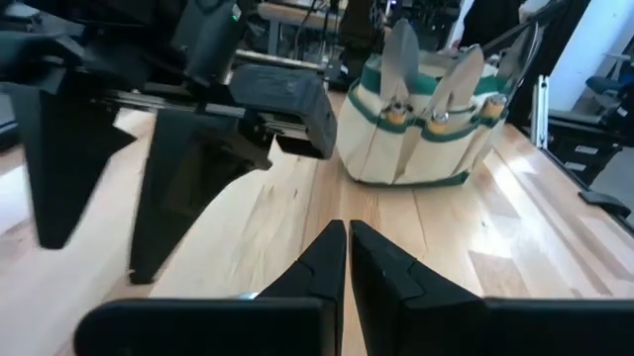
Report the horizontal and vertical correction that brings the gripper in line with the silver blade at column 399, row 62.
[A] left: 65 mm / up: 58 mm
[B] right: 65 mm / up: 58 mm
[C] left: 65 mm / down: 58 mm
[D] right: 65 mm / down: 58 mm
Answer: [B] right: 65 mm / up: 58 mm
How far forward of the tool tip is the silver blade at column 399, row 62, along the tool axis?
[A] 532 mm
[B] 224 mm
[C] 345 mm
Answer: [B] 224 mm
